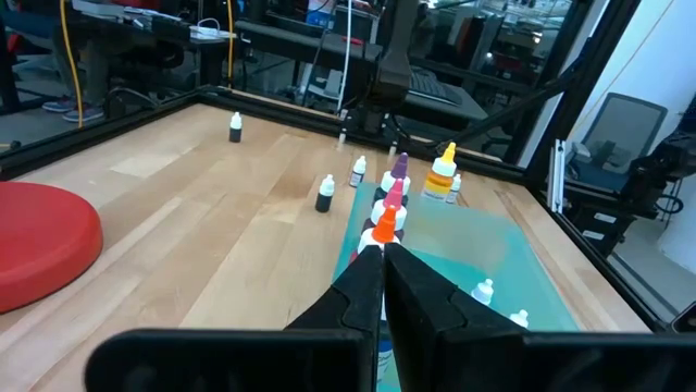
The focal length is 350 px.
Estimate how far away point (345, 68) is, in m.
0.911
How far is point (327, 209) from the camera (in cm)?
46.5
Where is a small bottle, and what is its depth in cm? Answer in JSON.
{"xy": [324, 195], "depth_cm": 45.5}
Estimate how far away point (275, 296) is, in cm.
31.1
